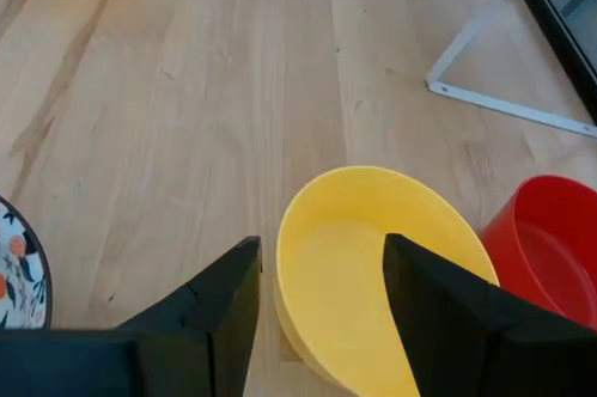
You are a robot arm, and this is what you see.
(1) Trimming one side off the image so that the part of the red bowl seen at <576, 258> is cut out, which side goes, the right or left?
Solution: right
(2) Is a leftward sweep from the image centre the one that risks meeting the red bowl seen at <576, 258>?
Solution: no
